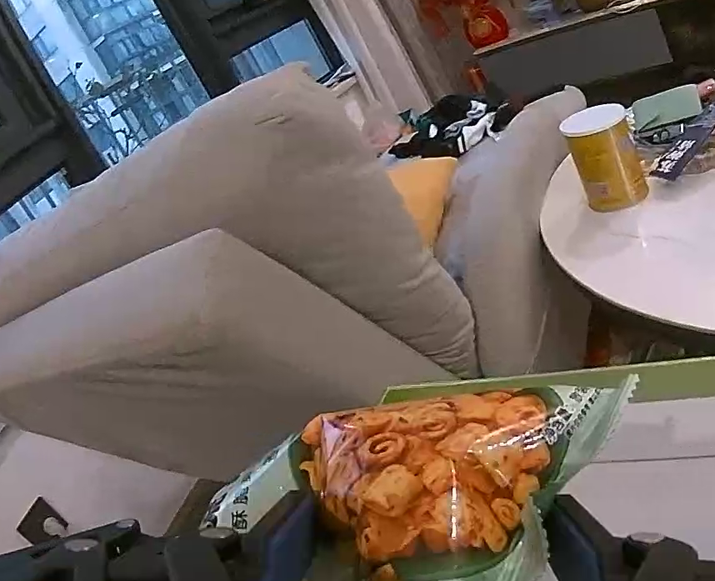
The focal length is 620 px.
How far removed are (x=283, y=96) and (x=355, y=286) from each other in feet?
0.547

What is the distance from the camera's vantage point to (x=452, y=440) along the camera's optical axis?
5.00 inches

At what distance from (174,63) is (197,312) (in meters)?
1.506

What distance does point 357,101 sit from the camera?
2.087m

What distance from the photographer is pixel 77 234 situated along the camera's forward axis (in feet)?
1.747

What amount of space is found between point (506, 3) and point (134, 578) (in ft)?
7.777

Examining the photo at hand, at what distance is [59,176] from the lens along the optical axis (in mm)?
1302

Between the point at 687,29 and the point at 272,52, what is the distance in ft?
4.669

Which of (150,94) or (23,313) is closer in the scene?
(23,313)

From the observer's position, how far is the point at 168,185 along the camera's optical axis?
47.5 centimetres

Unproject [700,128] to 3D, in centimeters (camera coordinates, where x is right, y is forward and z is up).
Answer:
(43.8, 70.1, 22.3)

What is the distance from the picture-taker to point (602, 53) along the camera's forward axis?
1922 mm

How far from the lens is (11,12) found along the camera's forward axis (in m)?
1.164

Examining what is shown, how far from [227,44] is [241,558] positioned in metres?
1.949

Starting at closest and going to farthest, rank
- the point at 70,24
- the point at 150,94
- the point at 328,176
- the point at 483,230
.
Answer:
the point at 328,176
the point at 483,230
the point at 70,24
the point at 150,94

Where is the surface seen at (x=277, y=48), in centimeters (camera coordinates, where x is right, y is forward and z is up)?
(-29.7, 206.4, 85.4)

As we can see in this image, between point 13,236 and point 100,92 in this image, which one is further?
point 100,92

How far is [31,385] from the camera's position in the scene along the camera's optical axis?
1.754 ft

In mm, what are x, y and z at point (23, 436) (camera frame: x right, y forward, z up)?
(-633, 1017, -252)

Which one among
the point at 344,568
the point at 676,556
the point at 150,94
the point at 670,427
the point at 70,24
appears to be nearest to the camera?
the point at 676,556

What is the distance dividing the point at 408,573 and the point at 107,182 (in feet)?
1.677

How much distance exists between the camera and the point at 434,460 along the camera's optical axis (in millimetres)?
123

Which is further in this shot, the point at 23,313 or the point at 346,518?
the point at 23,313
